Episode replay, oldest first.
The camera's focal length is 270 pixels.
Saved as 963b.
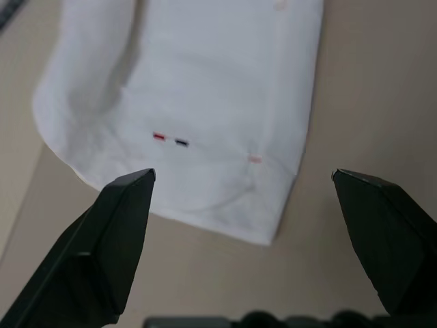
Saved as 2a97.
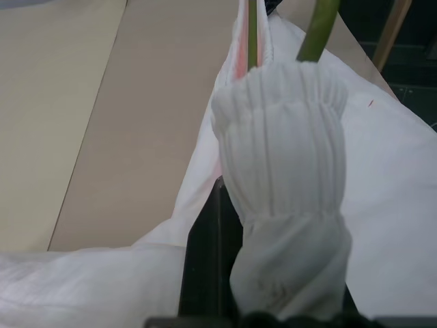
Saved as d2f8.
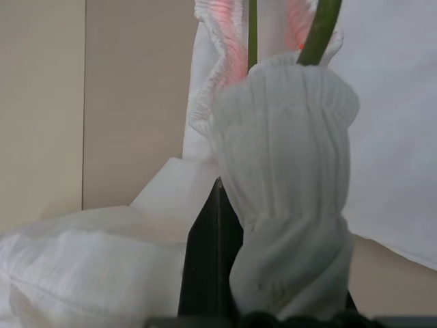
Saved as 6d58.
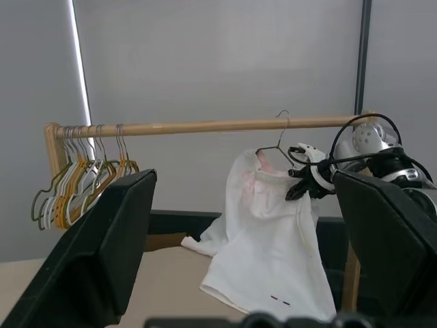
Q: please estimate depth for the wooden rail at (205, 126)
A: The camera is 27.3 in from the wooden rail at (205, 126).
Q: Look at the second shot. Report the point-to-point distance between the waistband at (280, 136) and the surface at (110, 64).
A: It's about 17.6 in.
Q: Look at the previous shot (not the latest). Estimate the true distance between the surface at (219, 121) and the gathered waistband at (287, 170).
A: 0.9 in or so.
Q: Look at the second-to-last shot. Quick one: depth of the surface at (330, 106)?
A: Maybe 2.7 in.
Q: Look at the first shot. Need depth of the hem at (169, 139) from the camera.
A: Depth: 8.3 in.
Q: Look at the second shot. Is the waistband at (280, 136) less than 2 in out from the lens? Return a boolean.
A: false
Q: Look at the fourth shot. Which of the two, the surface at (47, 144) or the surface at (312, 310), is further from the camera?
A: The surface at (47, 144), by depth.
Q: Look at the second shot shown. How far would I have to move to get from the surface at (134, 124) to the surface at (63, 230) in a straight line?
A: Around 5.9 in, point to point.
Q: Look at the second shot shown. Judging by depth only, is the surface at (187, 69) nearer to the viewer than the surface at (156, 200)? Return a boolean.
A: false
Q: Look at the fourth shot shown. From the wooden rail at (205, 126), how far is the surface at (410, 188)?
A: Looks like 18.1 in.
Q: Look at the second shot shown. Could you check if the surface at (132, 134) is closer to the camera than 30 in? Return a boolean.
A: true
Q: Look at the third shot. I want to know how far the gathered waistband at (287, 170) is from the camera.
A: Approximately 2.6 in.
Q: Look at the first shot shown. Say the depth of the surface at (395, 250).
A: 2.7 in or so.
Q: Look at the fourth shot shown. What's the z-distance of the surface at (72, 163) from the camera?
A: Maybe 26.8 in.
